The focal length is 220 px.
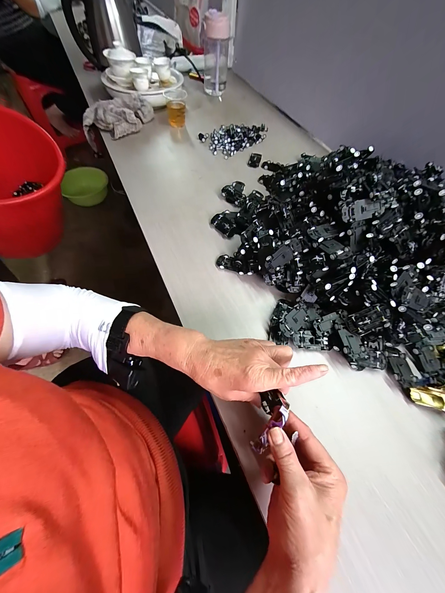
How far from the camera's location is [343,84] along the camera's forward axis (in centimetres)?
119.9

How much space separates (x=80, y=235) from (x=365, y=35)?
1.777 metres

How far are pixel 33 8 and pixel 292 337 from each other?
1.665 meters

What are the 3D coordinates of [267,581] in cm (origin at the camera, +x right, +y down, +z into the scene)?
(4.0, 25.2, 19.3)

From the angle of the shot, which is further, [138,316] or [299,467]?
[138,316]

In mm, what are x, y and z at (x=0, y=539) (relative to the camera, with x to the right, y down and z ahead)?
(-130, 142, 127)

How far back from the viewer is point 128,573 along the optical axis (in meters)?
0.182

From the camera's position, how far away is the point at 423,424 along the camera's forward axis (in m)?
0.309

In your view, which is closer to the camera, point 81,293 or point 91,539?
point 91,539

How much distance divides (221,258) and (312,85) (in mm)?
1408

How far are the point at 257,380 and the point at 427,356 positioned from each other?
0.312 m

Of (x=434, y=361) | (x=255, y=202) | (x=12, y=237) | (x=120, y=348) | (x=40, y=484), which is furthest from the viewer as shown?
(x=12, y=237)

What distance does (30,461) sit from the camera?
15.2 centimetres

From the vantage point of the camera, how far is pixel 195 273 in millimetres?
408

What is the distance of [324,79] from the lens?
1169 mm

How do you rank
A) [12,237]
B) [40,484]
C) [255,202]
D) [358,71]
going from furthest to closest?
[358,71], [12,237], [255,202], [40,484]

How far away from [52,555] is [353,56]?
181.4cm

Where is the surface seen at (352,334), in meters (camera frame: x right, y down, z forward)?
(0.201, 0.059, 0.337)

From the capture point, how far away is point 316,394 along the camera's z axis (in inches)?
12.80

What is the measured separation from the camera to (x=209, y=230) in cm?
47.0

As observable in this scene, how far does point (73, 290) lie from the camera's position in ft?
0.988

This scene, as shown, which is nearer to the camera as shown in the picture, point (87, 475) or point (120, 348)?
point (87, 475)

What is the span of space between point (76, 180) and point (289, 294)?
5.030 feet
